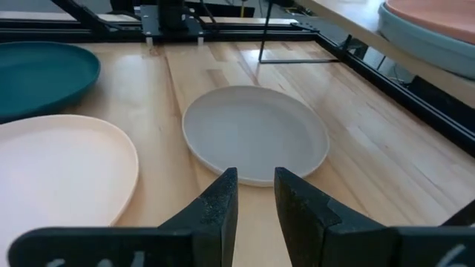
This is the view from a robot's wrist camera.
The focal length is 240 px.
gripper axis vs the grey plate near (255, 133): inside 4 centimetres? no
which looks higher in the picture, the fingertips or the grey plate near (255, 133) In the picture, the grey plate near (255, 133) appears higher than the fingertips.
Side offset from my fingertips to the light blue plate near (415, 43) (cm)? I'd say 12.4 centimetres right.
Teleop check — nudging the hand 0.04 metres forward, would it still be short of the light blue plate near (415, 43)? yes
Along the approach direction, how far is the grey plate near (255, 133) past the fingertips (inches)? About 8.2 inches.
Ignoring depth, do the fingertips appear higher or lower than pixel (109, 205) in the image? In the image, the fingertips appear higher than pixel (109, 205).
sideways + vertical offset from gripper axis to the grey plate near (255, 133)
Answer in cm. You'd move 1.5 centimetres right and 5.7 centimetres down.
